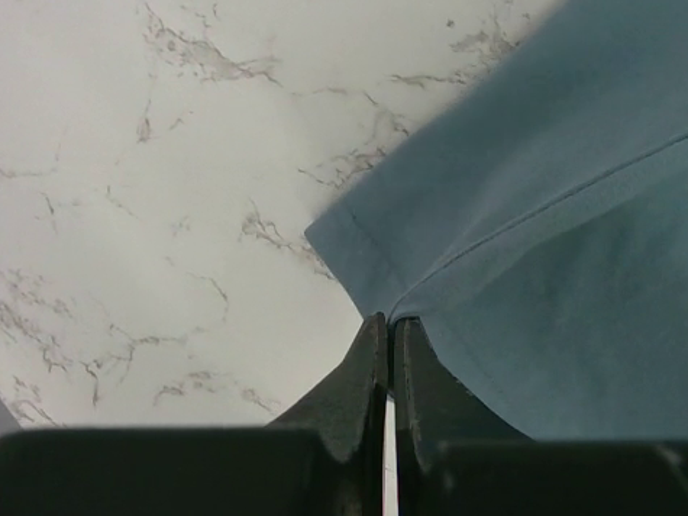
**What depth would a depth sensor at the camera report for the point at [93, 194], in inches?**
11.9

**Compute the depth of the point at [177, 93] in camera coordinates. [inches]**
11.0

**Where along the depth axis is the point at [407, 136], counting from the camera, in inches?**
9.6

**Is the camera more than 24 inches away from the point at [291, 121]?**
No.

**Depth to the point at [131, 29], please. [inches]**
11.1

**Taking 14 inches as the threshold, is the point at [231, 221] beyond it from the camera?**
No.

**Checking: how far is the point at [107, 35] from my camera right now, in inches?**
11.3

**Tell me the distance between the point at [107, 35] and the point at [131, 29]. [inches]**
0.5

